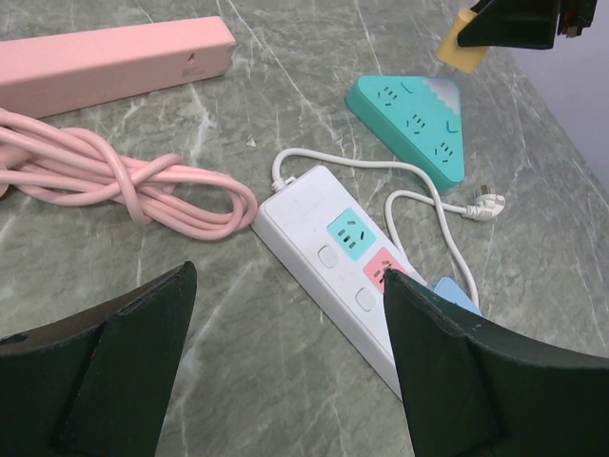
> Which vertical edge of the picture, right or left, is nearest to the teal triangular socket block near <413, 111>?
right
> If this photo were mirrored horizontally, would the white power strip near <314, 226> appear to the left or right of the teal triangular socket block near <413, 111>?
right
